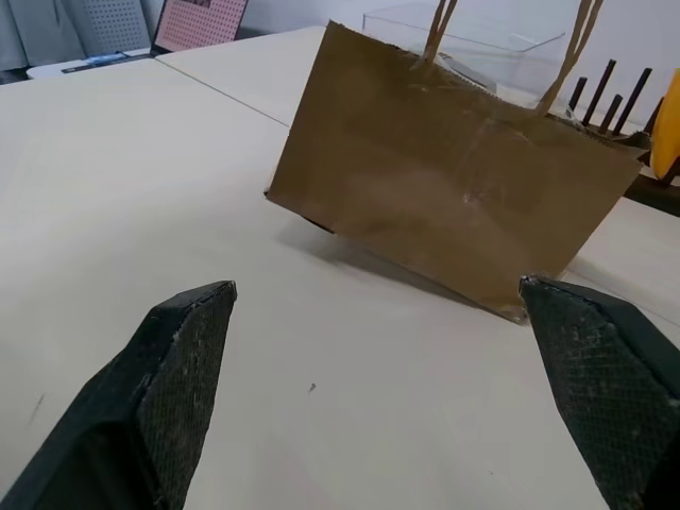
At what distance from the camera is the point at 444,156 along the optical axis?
10.19 inches

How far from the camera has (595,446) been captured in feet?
0.242

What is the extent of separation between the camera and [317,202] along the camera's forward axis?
0.931 ft

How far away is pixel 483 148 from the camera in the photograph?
0.252 meters

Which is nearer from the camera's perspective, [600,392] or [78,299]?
[600,392]

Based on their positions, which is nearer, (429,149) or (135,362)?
(135,362)

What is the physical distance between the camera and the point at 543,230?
0.259 m

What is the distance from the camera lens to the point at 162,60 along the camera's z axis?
64.6cm

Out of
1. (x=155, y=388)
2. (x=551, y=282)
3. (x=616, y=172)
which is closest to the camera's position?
(x=155, y=388)

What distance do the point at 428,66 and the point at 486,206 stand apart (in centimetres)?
9.1

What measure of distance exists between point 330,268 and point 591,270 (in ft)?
0.678

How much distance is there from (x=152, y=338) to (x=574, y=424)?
0.079 m

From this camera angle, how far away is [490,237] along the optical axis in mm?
269

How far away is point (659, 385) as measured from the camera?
0.060 metres

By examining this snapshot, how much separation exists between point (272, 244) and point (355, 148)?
10.4cm

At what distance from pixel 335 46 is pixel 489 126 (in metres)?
0.103

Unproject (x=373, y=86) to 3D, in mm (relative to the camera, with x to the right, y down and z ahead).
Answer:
(24, -102, 253)

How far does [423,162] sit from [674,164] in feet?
0.928

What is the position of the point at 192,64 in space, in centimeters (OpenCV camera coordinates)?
(-21.3, -29.0, 63.4)

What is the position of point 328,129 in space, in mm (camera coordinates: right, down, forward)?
(-3, -80, 267)

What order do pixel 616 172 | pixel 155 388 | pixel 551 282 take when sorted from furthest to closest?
pixel 616 172
pixel 551 282
pixel 155 388

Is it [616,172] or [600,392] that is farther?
[616,172]

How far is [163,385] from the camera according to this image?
0.063 m
